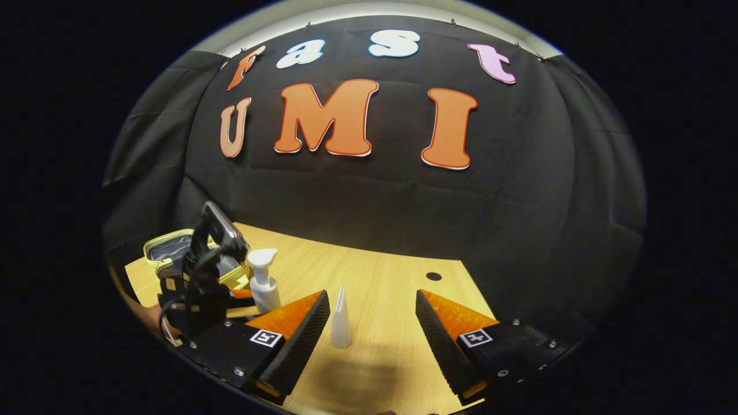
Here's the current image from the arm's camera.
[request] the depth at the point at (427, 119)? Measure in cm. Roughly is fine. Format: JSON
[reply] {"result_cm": 44}
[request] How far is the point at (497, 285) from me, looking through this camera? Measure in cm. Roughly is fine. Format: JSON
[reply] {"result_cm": 60}
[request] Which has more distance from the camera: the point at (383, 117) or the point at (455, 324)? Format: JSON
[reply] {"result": "point at (383, 117)"}
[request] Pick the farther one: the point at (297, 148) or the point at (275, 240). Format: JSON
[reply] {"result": "point at (275, 240)"}
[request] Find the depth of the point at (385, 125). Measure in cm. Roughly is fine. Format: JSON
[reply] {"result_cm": 47}
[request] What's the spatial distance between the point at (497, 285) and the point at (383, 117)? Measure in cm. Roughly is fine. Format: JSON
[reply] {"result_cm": 86}
